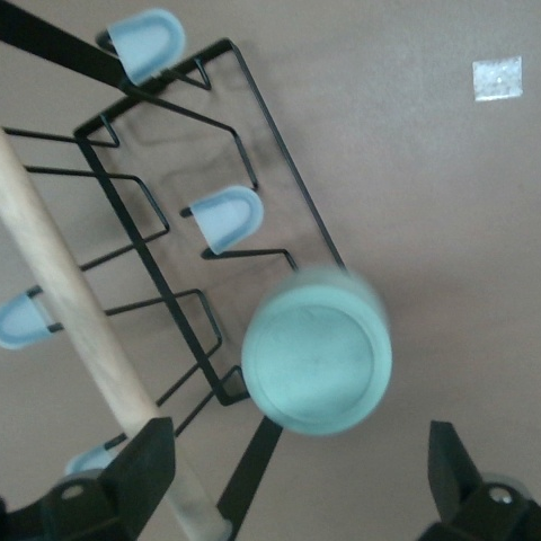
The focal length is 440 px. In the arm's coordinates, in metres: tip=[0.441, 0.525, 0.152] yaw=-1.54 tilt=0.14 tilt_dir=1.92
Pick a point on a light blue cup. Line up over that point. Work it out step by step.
Light blue cup: at (317, 344)
Spot straight below the gripper: (321, 387)
Error right in the image ~ -0.001 m
Error up in the image ~ 0.021 m
Image right, in the arm's axes = (cos(yaw), sin(yaw)) = (cos(-1.54), sin(-1.54)) = (0.031, -1.000)
Image up, in the arm's axes = (-sin(yaw), cos(yaw)) = (1.000, 0.031)
Move = error right * image right + error up * image up = -0.001 * (0.031, -1.000) + 0.021 * (1.000, 0.031) = (0.021, 0.002) m
New position = tip + move = (0.441, 0.525) + (0.021, 0.002) = (0.462, 0.527) m
Length of the move = sqrt(0.021**2 + 0.002**2) = 0.021 m
Already lined up (within 0.02 m)? 0.021 >= 0.02, so no
